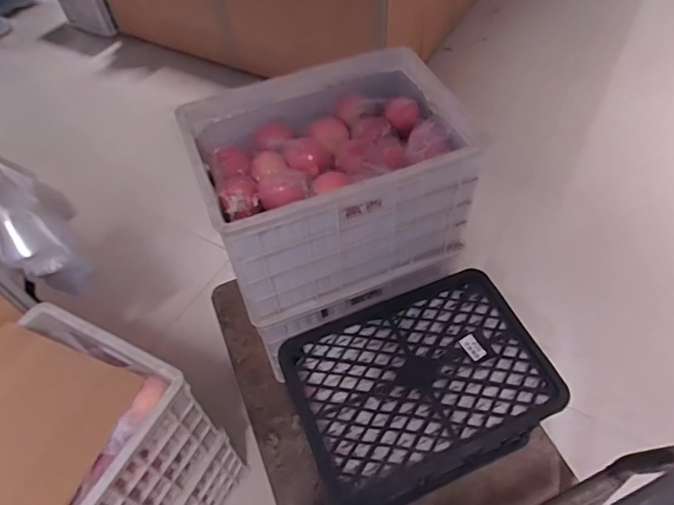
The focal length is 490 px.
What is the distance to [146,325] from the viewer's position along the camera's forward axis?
1658 millimetres

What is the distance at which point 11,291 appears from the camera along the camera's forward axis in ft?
3.00

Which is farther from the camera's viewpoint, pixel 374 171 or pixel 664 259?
pixel 664 259

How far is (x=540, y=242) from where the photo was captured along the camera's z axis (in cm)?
177.0

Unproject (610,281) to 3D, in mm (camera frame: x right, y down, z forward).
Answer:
(982, 103, 1724)

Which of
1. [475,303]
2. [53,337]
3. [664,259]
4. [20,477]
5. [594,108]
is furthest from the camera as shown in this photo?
[594,108]

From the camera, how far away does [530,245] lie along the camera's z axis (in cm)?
176.9

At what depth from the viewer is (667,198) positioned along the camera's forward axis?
5.982ft

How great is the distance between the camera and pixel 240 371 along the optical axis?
1308mm

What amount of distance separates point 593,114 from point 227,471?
74.74 inches

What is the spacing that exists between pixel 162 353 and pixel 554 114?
1.74 m

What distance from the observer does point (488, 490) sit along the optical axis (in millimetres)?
1088

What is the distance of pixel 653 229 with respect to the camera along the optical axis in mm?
1762

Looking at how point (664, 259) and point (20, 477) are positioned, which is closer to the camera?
point (20, 477)

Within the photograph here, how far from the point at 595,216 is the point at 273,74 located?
1.71 meters

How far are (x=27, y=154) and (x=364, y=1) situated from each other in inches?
51.84

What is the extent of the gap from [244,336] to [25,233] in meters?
0.62

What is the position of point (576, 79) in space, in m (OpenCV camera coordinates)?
(1.035, -0.748, 2.079)

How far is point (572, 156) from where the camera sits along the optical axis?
73.80 inches

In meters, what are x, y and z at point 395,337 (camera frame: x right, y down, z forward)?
(0.123, 0.179, 1.024)

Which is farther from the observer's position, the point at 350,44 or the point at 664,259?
the point at 350,44

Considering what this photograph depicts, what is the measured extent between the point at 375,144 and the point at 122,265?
109.9 cm

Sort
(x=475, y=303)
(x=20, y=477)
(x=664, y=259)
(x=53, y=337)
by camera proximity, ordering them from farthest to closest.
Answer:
(x=664, y=259) > (x=475, y=303) > (x=53, y=337) > (x=20, y=477)
